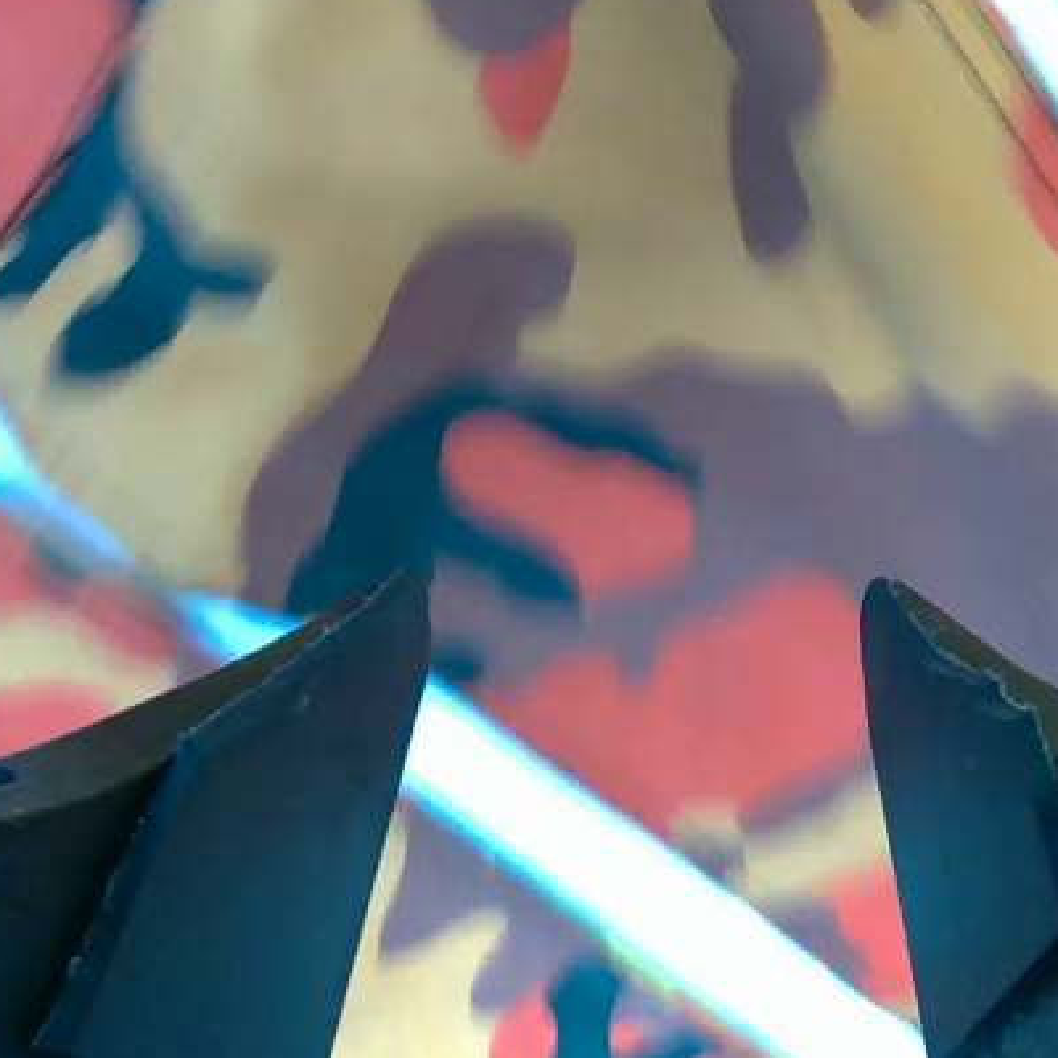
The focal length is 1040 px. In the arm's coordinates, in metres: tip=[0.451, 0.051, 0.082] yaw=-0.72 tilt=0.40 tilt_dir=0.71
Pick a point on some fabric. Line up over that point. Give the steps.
Fabric: at (583, 228)
Going straight down, the gripper lands at: (635, 410)
Error right in the picture ≈ -0.010 m
Error up in the picture ≈ 0.037 m
Picture right, in the arm's axes = (cos(yaw), sin(yaw)) = (cos(-0.72), sin(-0.72)) = (0.752, -0.659)
Picture up, in the arm's axes = (-sin(yaw), cos(yaw)) = (0.659, 0.752)
Move = error right × picture right + error up × picture up = -0.010 × (0.752, -0.659) + 0.037 × (0.659, 0.752) = (0.017, 0.034) m
Goal = tip + move = (0.451, 0.051) + (0.017, 0.034) = (0.468, 0.085) m
Distance to move = √(0.017² + 0.034²) = 0.038 m
Lined up before moving (within 0.02 m)? 0.038 ≥ 0.02, so no
